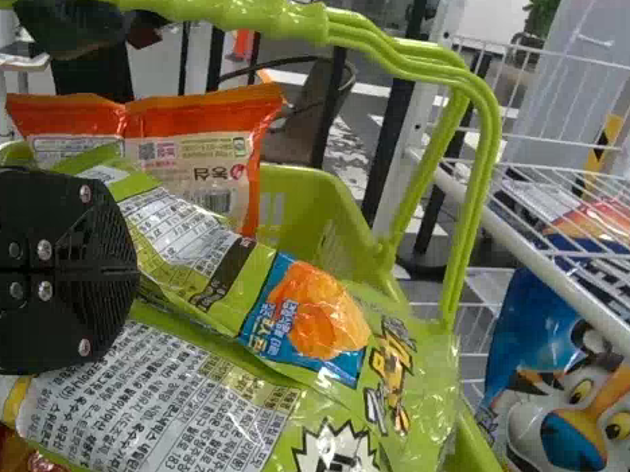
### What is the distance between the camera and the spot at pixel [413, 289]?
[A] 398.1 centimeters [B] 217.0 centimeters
B

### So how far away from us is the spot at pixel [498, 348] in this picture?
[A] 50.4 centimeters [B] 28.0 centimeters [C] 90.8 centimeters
A

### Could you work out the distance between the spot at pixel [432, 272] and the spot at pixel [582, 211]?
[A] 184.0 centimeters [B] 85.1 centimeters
A

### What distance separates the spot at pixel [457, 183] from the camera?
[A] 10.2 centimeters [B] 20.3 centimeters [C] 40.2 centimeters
C

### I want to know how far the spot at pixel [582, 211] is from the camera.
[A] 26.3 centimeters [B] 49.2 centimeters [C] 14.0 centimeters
B

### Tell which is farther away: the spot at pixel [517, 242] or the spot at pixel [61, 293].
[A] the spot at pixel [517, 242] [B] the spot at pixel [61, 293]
A

